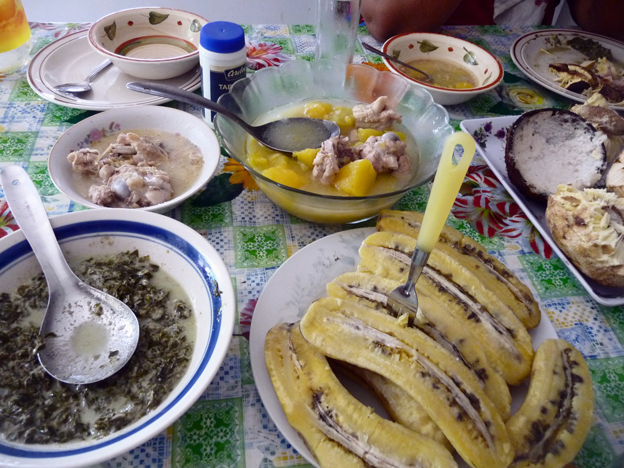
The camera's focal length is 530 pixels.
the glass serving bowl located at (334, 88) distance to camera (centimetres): 69.5
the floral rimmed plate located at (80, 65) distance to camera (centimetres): 75.0
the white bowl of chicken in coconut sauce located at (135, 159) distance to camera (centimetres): 58.5
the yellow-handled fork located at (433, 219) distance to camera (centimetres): 39.9
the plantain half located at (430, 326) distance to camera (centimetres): 44.3
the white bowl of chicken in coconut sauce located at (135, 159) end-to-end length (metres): 0.189
